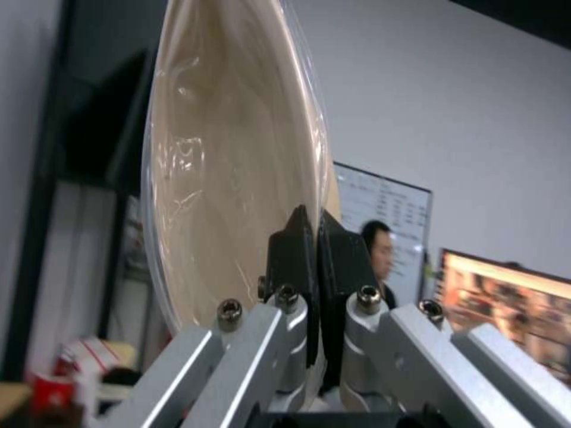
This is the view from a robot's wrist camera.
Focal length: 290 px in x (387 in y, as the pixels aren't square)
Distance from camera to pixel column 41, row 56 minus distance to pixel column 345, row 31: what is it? around -1.87 metres
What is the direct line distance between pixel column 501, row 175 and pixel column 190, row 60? around 3.44 metres
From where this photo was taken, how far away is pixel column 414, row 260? around 2.64 metres
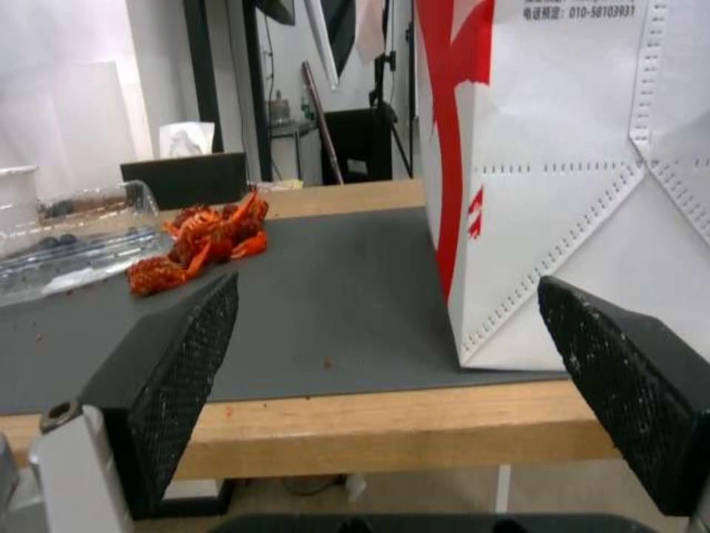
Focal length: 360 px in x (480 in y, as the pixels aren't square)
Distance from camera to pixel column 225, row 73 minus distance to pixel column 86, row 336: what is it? around 0.81 metres
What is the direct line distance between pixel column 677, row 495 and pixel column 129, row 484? around 0.11 metres
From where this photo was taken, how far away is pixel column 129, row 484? around 0.07 metres
